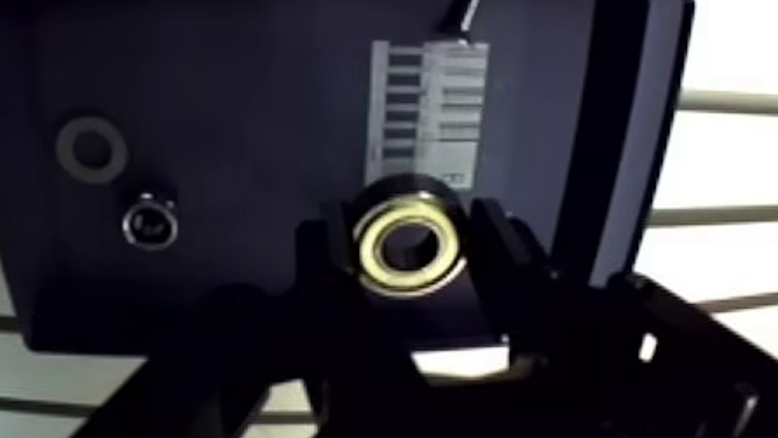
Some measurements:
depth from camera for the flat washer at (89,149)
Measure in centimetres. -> 20.4cm
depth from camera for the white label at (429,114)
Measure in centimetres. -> 20.4cm
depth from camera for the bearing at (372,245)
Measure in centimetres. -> 17.6cm
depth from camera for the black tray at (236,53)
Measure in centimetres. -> 19.5cm
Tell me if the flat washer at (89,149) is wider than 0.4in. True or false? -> true
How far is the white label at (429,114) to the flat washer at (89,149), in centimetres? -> 10.7cm
